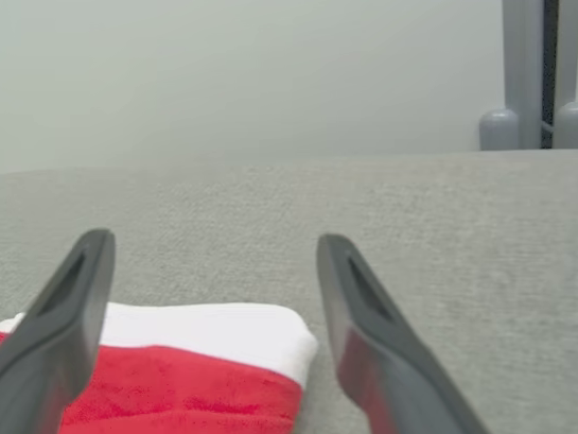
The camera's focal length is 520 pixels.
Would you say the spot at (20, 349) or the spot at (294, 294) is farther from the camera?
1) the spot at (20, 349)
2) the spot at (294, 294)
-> 2
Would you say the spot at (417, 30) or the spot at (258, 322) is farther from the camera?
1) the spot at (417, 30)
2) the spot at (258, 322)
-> 1
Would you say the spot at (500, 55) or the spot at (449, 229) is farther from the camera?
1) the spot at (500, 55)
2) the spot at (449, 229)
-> 1
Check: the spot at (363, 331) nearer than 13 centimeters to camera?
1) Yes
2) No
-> 1
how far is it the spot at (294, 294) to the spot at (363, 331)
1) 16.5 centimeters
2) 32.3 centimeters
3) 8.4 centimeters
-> 1
